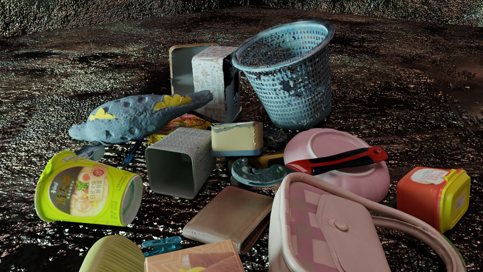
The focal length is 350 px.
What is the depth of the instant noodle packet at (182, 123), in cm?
78.2
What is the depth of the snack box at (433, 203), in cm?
52.4
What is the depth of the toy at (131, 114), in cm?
73.2
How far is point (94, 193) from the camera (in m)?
0.476
